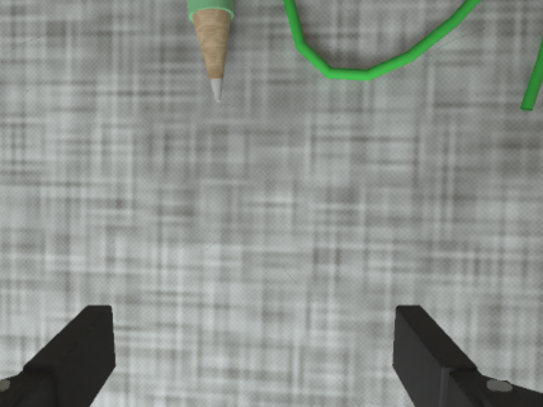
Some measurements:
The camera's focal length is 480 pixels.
(1) what is distance of the spot at pixel x=164, y=60 to the camera
[1] 7.6 inches [2] 16.4 inches
Solution: [1]
(2) Report the depth value at the spot at pixel x=9, y=66.
[1] 7.8 inches [2] 15.9 inches [3] 3.9 inches
Solution: [1]
(3) Along the viewing direction, how far away is the spot at pixel x=121, y=70?
[1] 16.8 inches [2] 5.2 inches [3] 11.3 inches [4] 7.7 inches
Solution: [4]
